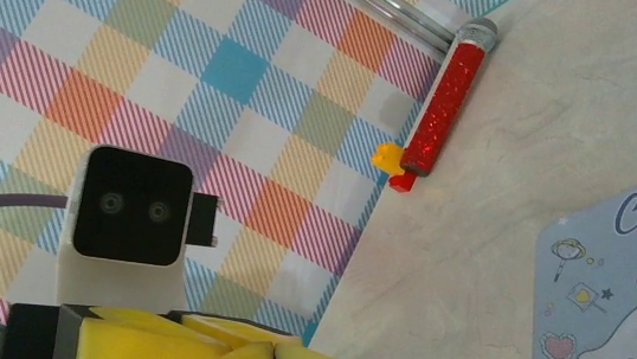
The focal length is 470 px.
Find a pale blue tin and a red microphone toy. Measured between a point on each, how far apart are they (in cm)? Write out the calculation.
Pale blue tin: pixel (604, 321), depth ≈ 21.6 cm
Red microphone toy: pixel (444, 108), depth ≈ 61.0 cm
Difference across the image ≈ 18.7 cm
Depth difference = 61.0 − 21.6 = 39.4 cm
Distance = √(difference across the image² + depth difference²) = √(18.7² + 39.4²) = 43.6 cm
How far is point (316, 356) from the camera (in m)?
0.083
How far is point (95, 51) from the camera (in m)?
0.725
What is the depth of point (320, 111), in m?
0.801
